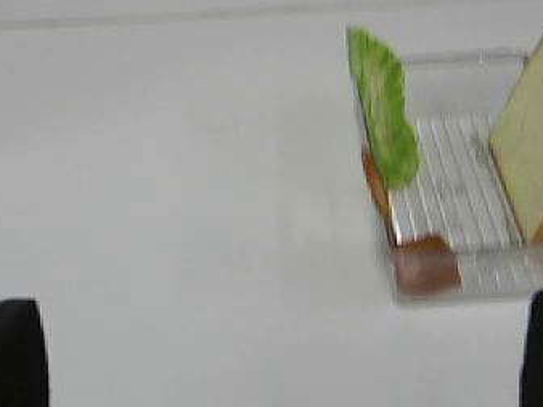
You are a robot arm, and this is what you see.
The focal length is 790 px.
Input: After a horizontal flip of this frame, like a selfie preview, where would the tray near (432, 224) appear: left or right?
Output: left
Input: If the goal is to get the tray near (432, 224) nearer the photo's vertical midline, should I tap its right or left side?
Output: right
